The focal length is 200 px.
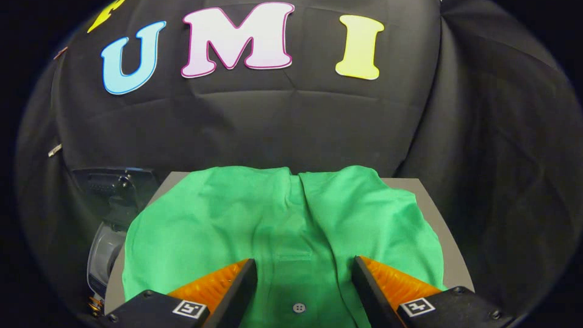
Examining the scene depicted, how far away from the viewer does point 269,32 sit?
0.490 meters

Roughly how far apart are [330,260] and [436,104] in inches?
30.75

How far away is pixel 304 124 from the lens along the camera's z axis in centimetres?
68.6

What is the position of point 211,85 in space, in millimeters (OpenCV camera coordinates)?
(-263, -296, 569)

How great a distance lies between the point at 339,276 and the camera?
12.2cm

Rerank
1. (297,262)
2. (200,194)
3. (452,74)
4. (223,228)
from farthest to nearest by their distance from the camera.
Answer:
(452,74) → (200,194) → (223,228) → (297,262)

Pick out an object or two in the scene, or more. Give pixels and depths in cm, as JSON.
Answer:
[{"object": "green shirt", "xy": [284, 231], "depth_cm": 16.2}, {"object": "grey tabletop", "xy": [449, 238], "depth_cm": 15.2}]

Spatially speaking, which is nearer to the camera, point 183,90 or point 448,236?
point 448,236

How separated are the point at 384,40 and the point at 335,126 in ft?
1.393

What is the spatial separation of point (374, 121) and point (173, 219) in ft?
2.360

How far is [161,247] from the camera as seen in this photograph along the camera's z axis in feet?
0.450

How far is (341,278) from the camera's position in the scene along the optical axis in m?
0.120

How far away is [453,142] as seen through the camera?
1.852 ft

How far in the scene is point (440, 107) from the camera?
0.578 m

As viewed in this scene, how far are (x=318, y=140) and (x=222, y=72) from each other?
43.6 cm

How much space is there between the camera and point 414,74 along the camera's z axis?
1.857 ft

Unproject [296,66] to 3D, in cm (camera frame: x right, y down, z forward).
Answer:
(1.0, -35.9, 57.1)

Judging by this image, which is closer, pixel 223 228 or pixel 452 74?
pixel 223 228
